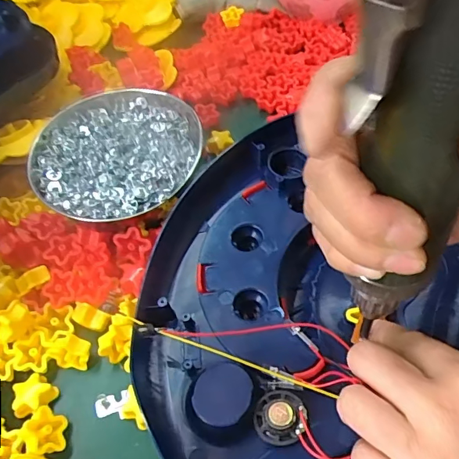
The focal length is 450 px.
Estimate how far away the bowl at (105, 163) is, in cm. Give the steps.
Endpoints: (28, 154), (201, 154)
True span ≈ 13.4 cm
Span in the image = 201 - 28 = 173 px
Distance = focal length * true span / span in the image = 450 * 13.4 / 173 = 34.9 cm
